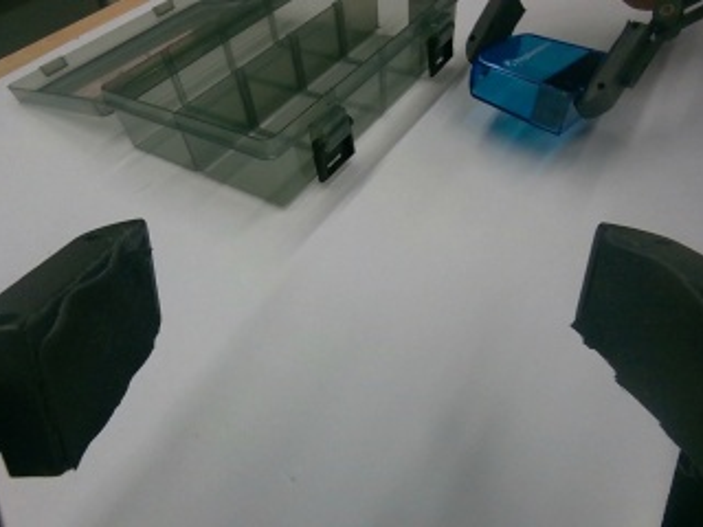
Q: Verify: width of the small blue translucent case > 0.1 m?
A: No
